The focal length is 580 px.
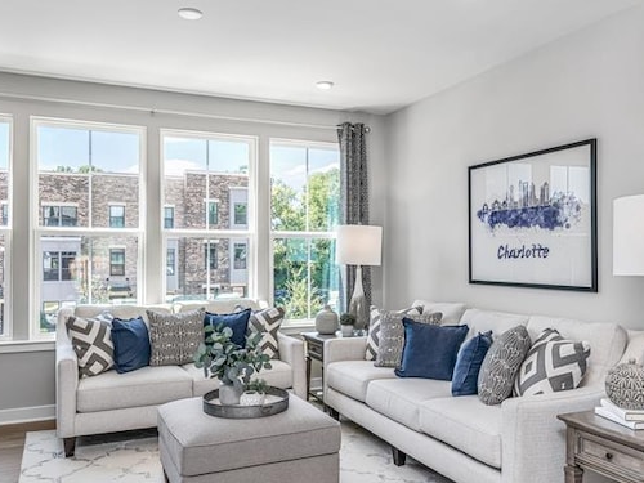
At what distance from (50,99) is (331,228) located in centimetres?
261

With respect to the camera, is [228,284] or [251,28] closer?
[251,28]

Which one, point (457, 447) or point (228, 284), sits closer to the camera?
point (457, 447)

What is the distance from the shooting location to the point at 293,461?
9.05 ft

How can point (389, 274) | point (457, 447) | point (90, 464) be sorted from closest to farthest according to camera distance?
point (457, 447) → point (90, 464) → point (389, 274)

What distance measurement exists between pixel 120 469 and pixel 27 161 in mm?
2474

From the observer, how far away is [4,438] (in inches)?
161

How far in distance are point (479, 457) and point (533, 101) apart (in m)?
2.35

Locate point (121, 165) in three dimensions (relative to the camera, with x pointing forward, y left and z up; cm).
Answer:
(487, 165, 63)

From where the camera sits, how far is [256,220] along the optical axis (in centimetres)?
525

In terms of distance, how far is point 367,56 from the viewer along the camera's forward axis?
402 cm

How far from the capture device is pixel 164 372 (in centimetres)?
398

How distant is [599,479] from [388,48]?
110 inches

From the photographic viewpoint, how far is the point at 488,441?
8.70 ft

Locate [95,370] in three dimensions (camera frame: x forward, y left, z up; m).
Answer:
(3.87, 1.49, -0.85)

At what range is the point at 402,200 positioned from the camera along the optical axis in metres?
5.41

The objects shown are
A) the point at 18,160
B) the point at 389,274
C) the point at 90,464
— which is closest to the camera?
the point at 90,464

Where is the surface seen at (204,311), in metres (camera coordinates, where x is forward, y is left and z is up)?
(4.48, 0.90, -0.53)

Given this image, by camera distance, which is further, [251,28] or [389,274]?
[389,274]

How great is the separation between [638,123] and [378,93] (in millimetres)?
2268

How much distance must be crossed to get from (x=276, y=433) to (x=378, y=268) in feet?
10.2

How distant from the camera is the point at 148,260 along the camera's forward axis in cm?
486

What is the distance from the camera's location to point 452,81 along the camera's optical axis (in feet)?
15.0
